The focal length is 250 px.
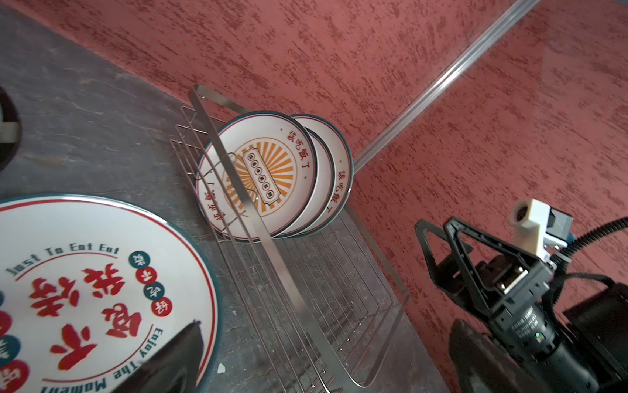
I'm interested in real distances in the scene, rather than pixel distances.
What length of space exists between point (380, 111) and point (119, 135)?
0.726 m

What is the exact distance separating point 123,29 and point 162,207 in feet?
1.053

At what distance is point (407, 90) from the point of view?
32.35 inches

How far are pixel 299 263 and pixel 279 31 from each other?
448 mm

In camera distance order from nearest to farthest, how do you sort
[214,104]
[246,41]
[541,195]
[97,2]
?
[97,2] → [246,41] → [214,104] → [541,195]

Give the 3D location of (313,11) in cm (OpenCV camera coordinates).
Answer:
(0.0, -36.6, 52.1)

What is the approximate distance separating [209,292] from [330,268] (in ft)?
1.052

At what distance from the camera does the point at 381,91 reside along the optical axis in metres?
0.774

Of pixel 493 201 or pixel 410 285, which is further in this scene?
pixel 410 285

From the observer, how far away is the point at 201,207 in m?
0.346

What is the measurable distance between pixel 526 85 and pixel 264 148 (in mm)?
828

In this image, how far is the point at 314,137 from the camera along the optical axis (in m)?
0.407

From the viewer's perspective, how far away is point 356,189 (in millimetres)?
987

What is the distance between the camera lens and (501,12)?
74.6 cm

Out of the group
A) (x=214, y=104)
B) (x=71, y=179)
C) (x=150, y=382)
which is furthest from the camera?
(x=214, y=104)

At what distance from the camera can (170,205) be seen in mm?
341

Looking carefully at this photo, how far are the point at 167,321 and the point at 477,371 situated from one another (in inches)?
9.97

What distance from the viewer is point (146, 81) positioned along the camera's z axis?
0.501 metres

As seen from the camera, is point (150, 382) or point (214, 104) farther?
point (214, 104)

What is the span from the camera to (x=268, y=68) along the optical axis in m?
0.575

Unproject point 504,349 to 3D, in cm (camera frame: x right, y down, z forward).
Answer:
(19.3, 14.4, 24.3)

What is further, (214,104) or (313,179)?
(214,104)

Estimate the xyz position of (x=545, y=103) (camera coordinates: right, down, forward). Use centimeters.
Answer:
(66.3, -24.8, 67.6)
